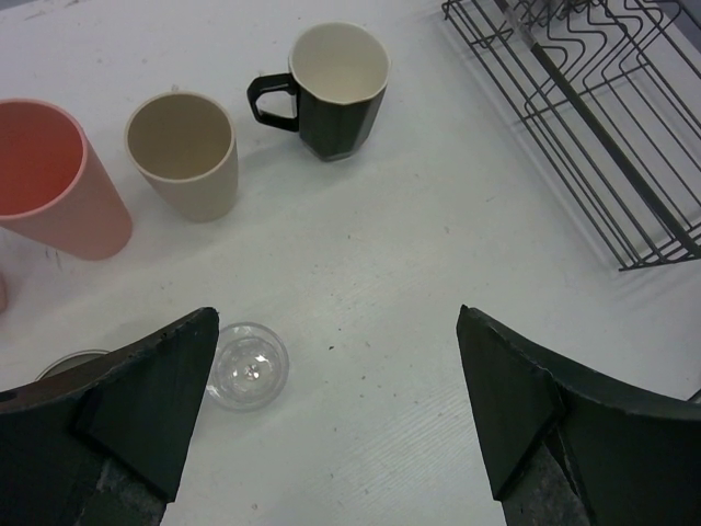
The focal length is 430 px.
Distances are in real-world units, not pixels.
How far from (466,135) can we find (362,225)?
0.163 m

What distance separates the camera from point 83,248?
1.104 feet

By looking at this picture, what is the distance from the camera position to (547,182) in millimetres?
470

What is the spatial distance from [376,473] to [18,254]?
0.366 metres

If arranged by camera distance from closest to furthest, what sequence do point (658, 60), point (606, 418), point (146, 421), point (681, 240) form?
point (606, 418) < point (146, 421) < point (681, 240) < point (658, 60)

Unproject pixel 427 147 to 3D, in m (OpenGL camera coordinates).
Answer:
(0.076, 0.128, -0.461)

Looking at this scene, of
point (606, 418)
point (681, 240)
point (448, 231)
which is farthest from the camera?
point (448, 231)

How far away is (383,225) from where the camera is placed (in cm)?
42.8

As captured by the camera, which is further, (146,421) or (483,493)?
(483,493)

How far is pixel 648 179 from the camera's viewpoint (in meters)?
0.491

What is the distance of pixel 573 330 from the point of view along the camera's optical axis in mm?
425

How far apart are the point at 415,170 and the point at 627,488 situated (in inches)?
16.15

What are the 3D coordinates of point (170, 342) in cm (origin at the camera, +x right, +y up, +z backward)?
(-5.1, -2.1, -11.6)

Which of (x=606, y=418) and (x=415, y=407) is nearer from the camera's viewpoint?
(x=606, y=418)

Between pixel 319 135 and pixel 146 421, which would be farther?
pixel 319 135

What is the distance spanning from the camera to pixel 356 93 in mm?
353

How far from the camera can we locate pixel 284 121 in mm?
393

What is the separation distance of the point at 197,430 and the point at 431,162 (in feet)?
1.118

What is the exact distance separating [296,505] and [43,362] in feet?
0.790

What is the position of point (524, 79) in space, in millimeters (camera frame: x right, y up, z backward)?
(199, 223, -507)

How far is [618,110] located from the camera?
20.22 inches

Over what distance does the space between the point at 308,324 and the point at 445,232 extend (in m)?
0.166

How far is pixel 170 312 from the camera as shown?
0.376m
